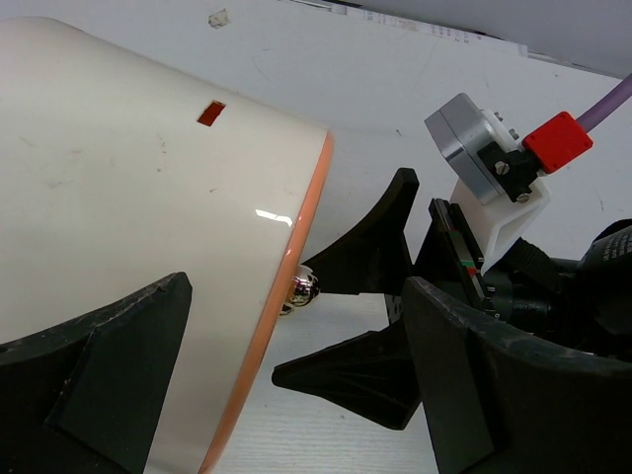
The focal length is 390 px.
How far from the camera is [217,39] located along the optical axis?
1.554 feet

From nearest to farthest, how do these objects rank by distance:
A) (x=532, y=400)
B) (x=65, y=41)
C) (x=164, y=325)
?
(x=532, y=400), (x=164, y=325), (x=65, y=41)

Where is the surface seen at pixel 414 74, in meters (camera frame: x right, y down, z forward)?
(0.145, -0.228, 0.530)

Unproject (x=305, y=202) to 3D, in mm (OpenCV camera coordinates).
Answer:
(-1, -17, 173)

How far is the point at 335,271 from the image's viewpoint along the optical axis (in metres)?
0.278

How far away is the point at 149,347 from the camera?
4.58 inches

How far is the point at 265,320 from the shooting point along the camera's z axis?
15.5cm

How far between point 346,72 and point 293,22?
0.097m

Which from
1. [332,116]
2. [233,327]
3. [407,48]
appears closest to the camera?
[233,327]

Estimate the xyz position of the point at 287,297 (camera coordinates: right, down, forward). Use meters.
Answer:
(-0.011, 0.029, 0.199)

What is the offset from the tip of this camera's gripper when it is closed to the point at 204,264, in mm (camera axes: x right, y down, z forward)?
(-36, -7, 4)

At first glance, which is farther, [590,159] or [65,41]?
[590,159]

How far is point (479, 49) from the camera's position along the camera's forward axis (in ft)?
1.875

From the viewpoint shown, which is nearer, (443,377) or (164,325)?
(443,377)

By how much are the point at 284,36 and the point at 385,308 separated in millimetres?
366

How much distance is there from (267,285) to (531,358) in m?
0.104

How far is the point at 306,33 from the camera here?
508 millimetres

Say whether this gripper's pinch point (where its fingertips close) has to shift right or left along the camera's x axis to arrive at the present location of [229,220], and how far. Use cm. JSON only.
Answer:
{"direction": "left", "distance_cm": 2.7}

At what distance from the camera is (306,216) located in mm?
172

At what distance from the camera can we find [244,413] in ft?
1.223

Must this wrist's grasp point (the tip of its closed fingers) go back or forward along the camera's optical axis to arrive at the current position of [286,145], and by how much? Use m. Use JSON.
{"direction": "forward", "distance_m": 0.036}

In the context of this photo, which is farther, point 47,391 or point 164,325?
point 164,325

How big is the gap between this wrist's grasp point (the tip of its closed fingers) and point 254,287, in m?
0.017

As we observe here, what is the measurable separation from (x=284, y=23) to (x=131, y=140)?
0.420 m

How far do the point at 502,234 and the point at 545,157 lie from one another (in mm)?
41

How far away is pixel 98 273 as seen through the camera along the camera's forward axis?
148mm

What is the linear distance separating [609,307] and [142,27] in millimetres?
521
